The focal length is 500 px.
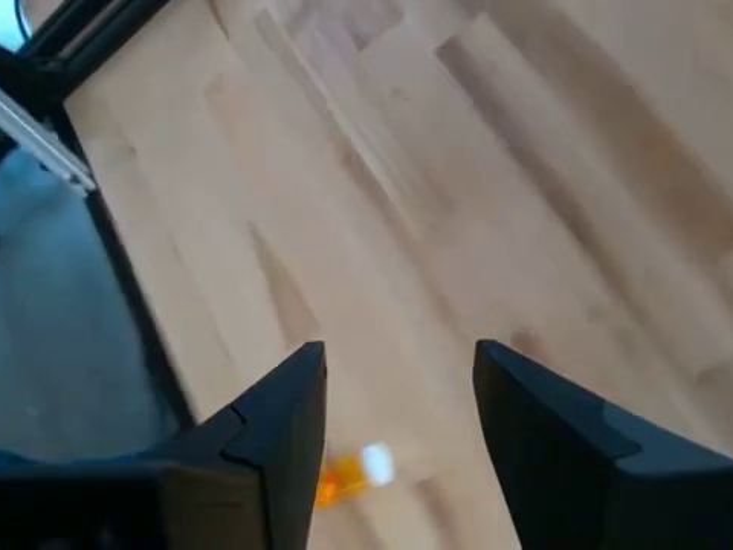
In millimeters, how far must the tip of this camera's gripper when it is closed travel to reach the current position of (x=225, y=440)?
54

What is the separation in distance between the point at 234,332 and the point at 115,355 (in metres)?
0.127

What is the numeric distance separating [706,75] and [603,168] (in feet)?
0.265

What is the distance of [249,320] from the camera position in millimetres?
395

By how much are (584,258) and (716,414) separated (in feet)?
0.381

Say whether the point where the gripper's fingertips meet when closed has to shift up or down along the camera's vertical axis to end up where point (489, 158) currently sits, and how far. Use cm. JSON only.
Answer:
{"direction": "up", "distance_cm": 10.0}

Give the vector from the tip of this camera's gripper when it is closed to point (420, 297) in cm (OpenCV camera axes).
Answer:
(2.9, -0.3, 24.3)

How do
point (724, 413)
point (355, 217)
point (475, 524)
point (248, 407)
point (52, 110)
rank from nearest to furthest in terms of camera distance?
point (248, 407)
point (724, 413)
point (475, 524)
point (355, 217)
point (52, 110)

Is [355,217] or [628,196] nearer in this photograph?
[628,196]

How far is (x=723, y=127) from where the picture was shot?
0.302 m

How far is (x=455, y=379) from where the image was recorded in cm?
33.8

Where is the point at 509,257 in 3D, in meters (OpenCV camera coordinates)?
(0.096, -0.012, 0.335)

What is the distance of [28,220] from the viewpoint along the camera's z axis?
0.495m

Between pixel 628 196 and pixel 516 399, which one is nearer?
pixel 516 399

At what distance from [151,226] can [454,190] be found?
0.885 feet

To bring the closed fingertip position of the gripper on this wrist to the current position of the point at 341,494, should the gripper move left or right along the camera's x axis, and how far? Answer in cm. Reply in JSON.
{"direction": "left", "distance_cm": 2.7}

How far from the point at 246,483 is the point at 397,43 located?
1.266 ft

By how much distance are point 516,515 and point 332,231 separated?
30.8cm

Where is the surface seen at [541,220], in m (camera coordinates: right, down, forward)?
(0.116, -0.036, 0.331)

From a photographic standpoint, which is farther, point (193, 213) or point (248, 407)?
point (193, 213)

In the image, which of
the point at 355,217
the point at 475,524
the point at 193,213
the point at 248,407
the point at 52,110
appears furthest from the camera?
the point at 52,110

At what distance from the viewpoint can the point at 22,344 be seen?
47.7cm

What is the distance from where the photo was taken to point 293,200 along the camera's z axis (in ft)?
1.293

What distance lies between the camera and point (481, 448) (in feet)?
1.073

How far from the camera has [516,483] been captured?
3.35 inches

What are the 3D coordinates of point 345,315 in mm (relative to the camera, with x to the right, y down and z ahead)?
(-16, 30, 369)

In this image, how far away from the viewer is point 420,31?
0.374 metres
